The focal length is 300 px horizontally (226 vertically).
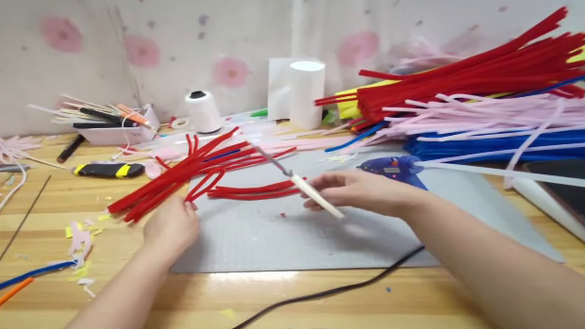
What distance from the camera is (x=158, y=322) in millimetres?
284

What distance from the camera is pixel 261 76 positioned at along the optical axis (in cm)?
63.8

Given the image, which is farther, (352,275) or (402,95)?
(402,95)

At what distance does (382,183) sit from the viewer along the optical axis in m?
0.348

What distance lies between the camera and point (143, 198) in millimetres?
442

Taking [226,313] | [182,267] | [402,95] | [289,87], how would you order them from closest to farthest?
[226,313] < [182,267] < [402,95] < [289,87]

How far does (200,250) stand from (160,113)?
0.468 m

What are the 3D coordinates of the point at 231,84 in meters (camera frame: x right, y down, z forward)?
(-0.132, -0.218, 0.644)

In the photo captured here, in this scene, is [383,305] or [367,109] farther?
[367,109]

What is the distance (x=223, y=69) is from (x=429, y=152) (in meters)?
0.422

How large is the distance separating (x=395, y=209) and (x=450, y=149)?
24.2 cm

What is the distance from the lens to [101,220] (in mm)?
419

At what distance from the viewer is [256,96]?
2.206 feet

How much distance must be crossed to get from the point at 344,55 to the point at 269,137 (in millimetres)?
236

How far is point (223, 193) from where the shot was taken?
463 millimetres

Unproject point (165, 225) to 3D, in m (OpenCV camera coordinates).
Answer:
(-0.147, 0.094, 0.318)

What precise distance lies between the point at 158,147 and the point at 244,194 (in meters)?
0.258

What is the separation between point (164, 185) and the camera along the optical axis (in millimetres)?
470

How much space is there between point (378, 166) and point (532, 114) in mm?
278

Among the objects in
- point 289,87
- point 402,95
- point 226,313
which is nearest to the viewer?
point 226,313

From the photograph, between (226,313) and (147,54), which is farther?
(147,54)

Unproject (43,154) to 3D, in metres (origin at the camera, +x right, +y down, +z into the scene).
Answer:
(-0.561, -0.034, 0.590)

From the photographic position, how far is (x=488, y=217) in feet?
1.464
